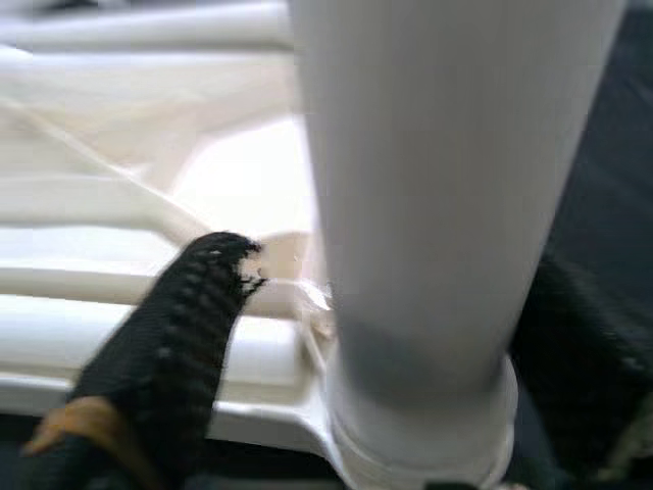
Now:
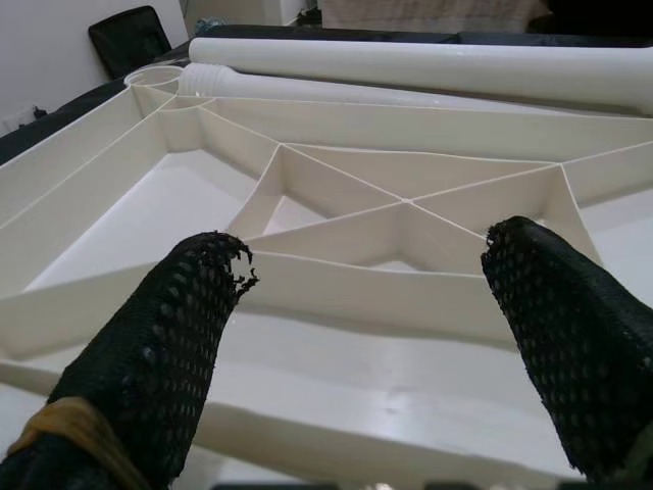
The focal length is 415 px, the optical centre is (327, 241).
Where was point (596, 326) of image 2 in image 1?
on the gripper
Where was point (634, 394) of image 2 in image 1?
on the gripper
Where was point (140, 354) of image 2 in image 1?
on the gripper
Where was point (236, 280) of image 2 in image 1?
on the gripper
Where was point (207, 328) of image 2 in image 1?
on the gripper
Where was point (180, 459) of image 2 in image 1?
on the gripper
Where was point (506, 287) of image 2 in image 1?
on the gripper
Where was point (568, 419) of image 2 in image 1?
on the gripper
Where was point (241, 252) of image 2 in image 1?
on the gripper
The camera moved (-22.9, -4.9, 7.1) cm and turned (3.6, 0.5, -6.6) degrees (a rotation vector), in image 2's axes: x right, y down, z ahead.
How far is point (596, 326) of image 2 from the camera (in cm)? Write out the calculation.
Match in image 1: it moves with the camera, so can't triangulate
Estimated depth ≈ 6.4 cm
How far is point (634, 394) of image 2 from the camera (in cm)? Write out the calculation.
Match in image 1: it moves with the camera, so can't triangulate
Estimated depth ≈ 5.9 cm
